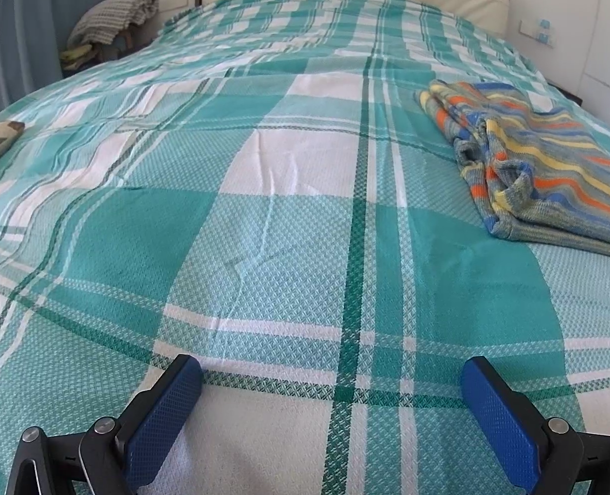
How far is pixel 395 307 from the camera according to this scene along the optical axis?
105mm

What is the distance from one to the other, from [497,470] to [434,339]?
0.050 metres

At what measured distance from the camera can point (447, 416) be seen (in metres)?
0.075

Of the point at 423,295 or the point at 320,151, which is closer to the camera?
the point at 423,295

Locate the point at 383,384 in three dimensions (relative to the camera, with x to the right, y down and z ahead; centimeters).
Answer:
(2.3, 4.1, 8.4)

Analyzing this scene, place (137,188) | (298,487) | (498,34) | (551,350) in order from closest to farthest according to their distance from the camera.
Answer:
(298,487) → (551,350) → (137,188) → (498,34)

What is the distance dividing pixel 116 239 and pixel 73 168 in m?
0.132

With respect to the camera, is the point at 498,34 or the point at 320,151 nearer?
the point at 320,151

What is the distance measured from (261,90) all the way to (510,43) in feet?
5.955

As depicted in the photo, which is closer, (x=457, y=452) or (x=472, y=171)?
(x=457, y=452)

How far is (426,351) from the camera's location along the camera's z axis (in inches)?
3.59

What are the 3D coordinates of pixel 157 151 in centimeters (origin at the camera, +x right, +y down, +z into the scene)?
(-10.7, -7.0, 19.7)

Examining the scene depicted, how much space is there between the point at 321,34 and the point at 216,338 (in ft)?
3.618

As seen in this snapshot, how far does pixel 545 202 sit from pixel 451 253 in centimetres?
7.2

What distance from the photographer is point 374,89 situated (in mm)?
296

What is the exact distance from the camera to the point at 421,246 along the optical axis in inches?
5.03

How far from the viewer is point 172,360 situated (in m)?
0.090

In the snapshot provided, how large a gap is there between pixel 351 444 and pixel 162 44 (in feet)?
5.488

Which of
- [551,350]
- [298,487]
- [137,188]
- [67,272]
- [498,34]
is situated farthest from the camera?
[498,34]

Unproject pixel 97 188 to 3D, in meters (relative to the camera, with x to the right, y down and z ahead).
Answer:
(-0.138, -0.042, 0.168)

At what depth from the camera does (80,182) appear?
6.97 inches

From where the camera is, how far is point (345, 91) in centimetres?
28.8

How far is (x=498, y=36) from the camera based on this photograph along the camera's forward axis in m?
1.056
